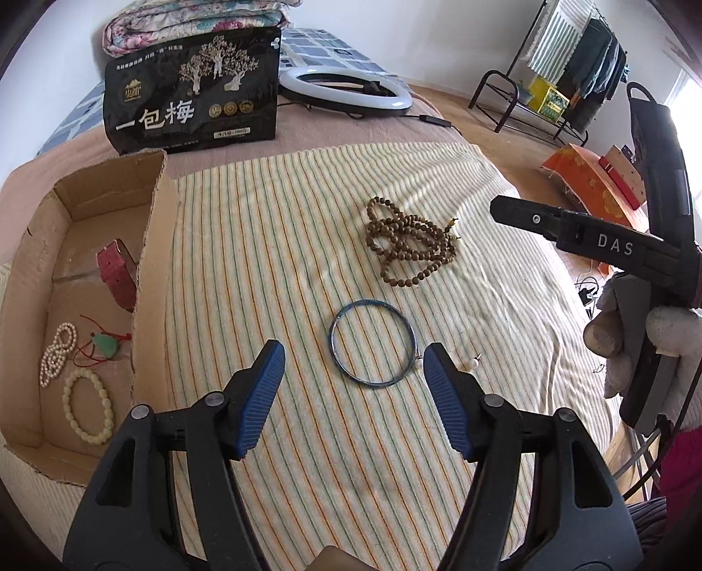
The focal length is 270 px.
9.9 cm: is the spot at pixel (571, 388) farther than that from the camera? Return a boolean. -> True
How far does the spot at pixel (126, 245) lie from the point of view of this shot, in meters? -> 0.185 m
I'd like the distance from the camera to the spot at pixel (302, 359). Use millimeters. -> 185 mm
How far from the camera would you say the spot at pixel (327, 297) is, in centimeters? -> 21.4 cm
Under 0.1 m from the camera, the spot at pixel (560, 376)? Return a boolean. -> False
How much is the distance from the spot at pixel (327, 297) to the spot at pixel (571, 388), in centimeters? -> 30.2 cm
